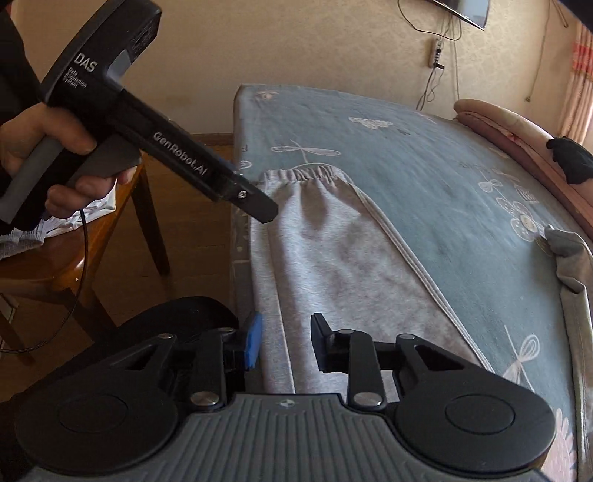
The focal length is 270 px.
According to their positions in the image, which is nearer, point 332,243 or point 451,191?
point 332,243

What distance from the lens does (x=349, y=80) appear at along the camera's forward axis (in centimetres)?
131.5

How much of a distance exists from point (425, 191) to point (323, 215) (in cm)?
21.9

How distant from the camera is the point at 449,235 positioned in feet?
1.087

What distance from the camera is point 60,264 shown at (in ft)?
0.902

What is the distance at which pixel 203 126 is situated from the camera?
1396mm

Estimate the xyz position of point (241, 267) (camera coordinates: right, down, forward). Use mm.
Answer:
(-45, 13, 272)

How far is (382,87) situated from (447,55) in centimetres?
55.4

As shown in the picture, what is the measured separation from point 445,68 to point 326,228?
1.787 meters

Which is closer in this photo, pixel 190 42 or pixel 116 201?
pixel 116 201

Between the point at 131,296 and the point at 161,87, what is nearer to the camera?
the point at 131,296

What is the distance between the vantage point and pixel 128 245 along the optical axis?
3.004 feet

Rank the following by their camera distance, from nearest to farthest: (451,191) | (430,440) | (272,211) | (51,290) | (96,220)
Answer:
(430,440)
(272,211)
(51,290)
(96,220)
(451,191)

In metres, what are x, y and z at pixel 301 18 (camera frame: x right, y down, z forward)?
(0.074, -1.206, 1.024)

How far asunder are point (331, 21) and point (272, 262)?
1477mm

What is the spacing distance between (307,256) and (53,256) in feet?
1.124

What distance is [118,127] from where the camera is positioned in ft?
0.375

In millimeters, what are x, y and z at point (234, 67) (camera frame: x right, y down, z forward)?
(-271, -974, 1179)

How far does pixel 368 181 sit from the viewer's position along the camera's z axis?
15.90 inches

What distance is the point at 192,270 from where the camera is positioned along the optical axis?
2.848 feet

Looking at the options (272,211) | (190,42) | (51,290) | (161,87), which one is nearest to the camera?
(272,211)

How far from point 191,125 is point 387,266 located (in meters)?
1.474

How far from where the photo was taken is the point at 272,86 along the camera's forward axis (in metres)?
0.810
